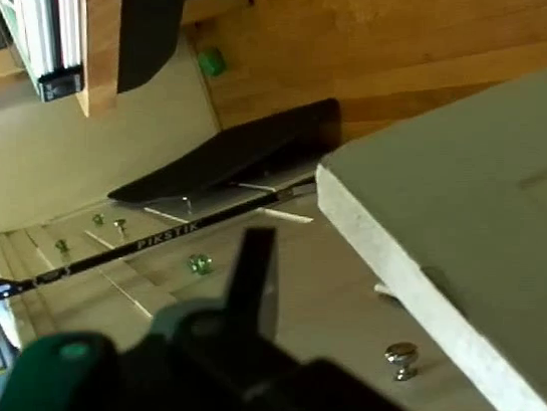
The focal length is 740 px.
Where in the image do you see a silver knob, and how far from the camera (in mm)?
(401,360), 659 mm

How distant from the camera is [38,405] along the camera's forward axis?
10.0cm

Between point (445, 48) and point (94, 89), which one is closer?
point (94, 89)

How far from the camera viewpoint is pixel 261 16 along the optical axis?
2.185 metres

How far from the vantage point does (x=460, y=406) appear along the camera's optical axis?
1.930ft

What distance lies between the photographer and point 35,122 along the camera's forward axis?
9.737 feet

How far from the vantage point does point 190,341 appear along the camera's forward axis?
11.4cm

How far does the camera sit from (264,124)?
2.375m

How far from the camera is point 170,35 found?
2.216ft

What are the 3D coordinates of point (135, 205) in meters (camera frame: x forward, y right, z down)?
(2.530, -0.458, -0.002)

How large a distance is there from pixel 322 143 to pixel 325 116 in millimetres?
130

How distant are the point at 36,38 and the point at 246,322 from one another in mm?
539

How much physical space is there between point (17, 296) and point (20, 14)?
1290mm

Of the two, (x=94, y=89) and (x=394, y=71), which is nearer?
(x=94, y=89)

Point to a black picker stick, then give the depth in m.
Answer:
[135, 246], 1.764 m

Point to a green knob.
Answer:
[200,265]

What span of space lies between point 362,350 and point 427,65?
2.898ft

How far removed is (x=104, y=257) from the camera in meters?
1.765

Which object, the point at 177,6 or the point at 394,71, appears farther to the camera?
the point at 394,71

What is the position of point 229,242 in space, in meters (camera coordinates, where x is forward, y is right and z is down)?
(1.461, -0.084, 0.072)
